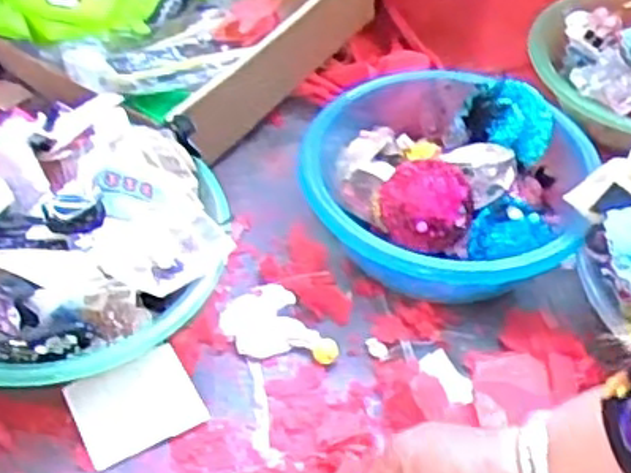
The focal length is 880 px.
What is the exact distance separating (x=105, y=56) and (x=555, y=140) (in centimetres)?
39.0

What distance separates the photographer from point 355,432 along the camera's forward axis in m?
0.586

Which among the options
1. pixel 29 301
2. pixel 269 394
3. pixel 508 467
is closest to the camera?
pixel 508 467

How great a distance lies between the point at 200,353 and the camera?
25.01 inches

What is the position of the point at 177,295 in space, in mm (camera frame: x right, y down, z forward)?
(-90, 38, 577)

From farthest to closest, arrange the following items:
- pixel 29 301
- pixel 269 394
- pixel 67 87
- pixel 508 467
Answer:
1. pixel 67 87
2. pixel 269 394
3. pixel 29 301
4. pixel 508 467

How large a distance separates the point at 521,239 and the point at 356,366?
0.149 metres

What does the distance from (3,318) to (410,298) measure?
0.293 m

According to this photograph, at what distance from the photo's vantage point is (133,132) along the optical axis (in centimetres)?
63.0

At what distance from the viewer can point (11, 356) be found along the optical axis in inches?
21.39

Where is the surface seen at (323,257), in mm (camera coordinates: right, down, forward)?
(6, 16, 700)

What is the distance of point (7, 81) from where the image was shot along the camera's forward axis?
84.8 centimetres

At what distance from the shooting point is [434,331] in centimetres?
65.3

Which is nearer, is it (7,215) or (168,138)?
(7,215)

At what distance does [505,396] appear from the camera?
1.916 feet

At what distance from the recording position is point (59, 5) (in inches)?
33.13

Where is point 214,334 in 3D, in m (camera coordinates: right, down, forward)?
(-0.073, 0.071, 0.640)

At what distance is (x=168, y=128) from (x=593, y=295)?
0.330m

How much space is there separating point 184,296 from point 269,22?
0.346 metres

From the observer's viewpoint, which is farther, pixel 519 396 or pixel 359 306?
pixel 359 306

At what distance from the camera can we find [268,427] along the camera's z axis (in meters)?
0.595

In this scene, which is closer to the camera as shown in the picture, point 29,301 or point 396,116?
point 29,301

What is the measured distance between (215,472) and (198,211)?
0.571 ft
